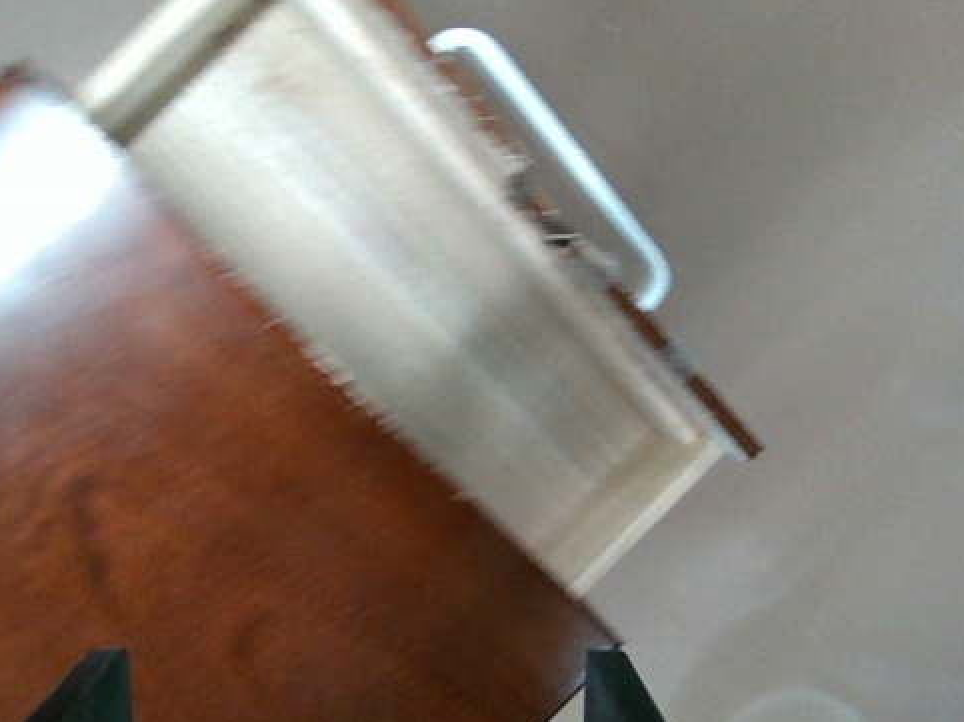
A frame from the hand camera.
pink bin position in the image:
not visible
